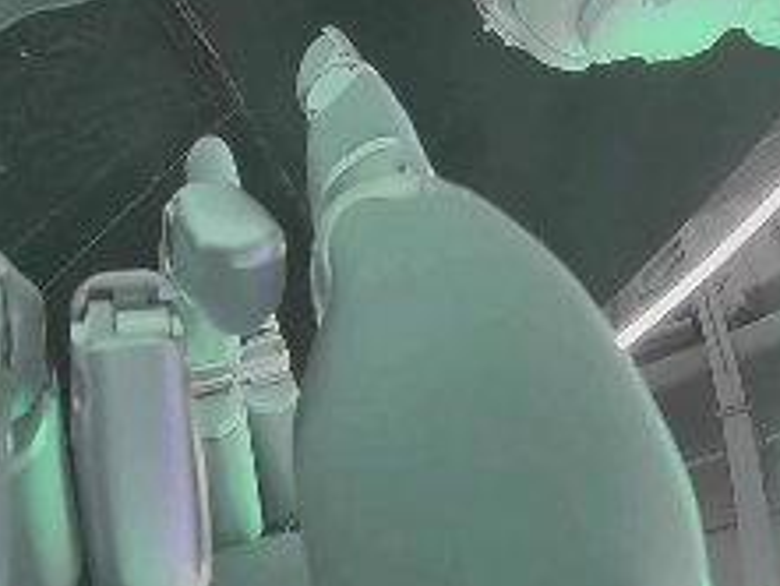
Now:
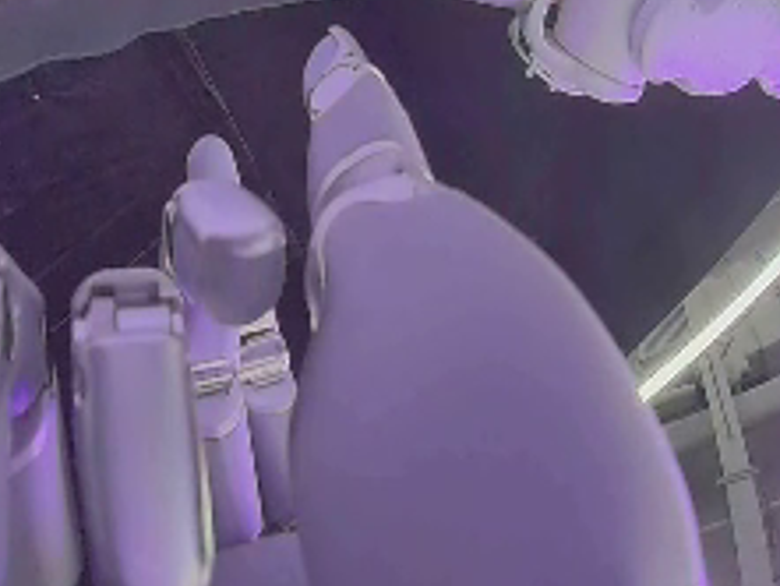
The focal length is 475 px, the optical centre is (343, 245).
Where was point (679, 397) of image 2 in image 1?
[676, 331]
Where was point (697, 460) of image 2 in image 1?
[692, 394]
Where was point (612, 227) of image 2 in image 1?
[604, 159]
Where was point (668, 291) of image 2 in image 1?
[661, 223]
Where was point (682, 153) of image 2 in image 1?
[675, 85]
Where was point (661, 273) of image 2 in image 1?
[654, 205]
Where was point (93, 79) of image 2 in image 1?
[80, 31]
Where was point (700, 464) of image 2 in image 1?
[696, 398]
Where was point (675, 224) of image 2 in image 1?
[668, 156]
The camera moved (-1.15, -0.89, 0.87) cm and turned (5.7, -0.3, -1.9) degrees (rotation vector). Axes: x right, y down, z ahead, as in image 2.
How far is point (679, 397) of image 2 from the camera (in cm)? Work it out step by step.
In image 1: (676, 331)
Lens distortion: too large to triangulate
Depth by eye ~ 256.9 cm
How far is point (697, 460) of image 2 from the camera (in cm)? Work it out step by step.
In image 1: (692, 394)
Lens distortion: too large to triangulate
Depth by eye ~ 222.9 cm
